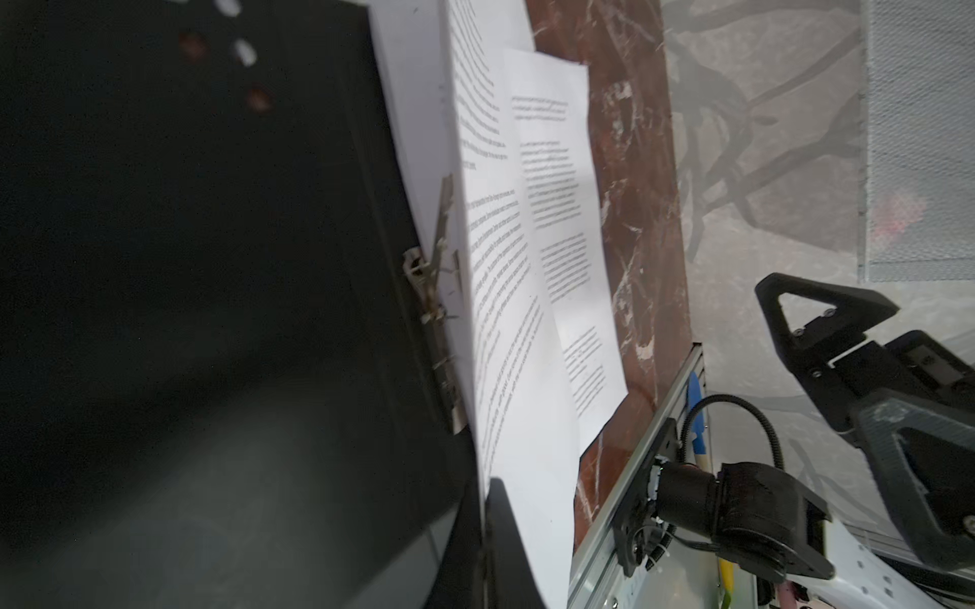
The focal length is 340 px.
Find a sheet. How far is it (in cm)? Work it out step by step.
Pixel: (546, 81)
Edges: (544, 55), (603, 426)
Size in pixels = sqrt((603 - 544)^2 + (426 - 55)^2) = 376 px
Real size: about 30.1 cm
Distance = focal length * real size / size in pixels = 340 * 30.1 / 376 = 27.2 cm
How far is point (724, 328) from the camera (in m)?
0.596
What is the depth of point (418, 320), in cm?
17.9
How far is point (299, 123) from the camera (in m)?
0.139
